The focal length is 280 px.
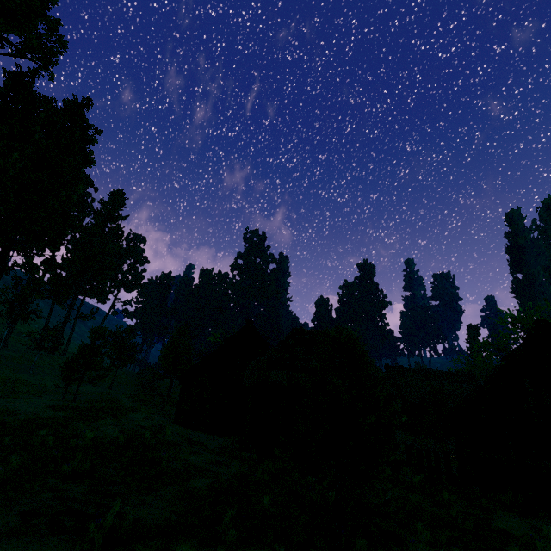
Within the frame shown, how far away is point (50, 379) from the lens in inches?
1297

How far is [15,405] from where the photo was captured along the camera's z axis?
48.2 feet

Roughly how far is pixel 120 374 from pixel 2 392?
24.2 metres

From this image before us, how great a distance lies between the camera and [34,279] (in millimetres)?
31375

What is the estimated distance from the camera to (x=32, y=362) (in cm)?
3672

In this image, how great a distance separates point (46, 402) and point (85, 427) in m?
8.05

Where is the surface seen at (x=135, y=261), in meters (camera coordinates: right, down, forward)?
(-34.31, -3.48, 67.56)

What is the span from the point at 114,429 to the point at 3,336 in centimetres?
3862

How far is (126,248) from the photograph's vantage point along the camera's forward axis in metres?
64.7

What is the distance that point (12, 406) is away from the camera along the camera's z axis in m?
14.1

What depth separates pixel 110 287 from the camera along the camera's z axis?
2040 inches

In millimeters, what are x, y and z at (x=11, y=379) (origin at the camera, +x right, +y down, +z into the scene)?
(-25921, 10191, 27062)

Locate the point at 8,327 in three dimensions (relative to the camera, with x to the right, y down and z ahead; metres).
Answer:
(-35.93, 7.00, 37.03)

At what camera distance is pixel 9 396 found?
22.1 meters

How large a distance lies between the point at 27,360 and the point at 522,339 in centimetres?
6349

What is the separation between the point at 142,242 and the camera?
67062mm

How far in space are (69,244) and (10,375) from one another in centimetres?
2591
